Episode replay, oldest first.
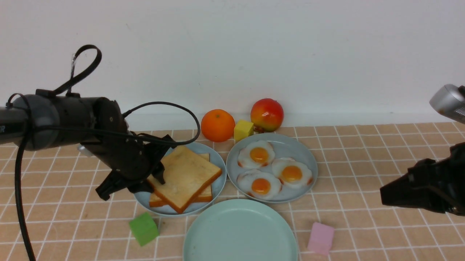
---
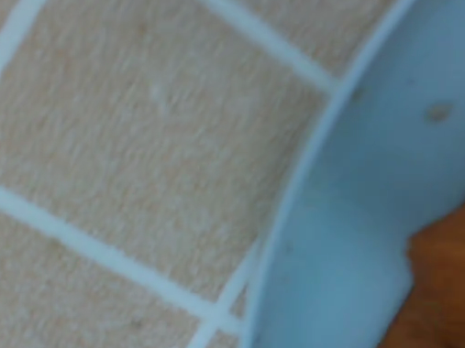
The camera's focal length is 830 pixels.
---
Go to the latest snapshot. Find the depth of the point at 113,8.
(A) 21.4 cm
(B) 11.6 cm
B
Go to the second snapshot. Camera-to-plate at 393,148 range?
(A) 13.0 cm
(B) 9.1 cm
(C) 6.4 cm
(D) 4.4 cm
A
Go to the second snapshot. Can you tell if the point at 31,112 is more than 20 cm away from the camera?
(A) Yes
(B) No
B
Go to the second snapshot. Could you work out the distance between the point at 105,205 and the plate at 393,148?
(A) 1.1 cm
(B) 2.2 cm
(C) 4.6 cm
C
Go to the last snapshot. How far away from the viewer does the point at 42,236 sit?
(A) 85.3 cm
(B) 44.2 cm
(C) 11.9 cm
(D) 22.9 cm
C
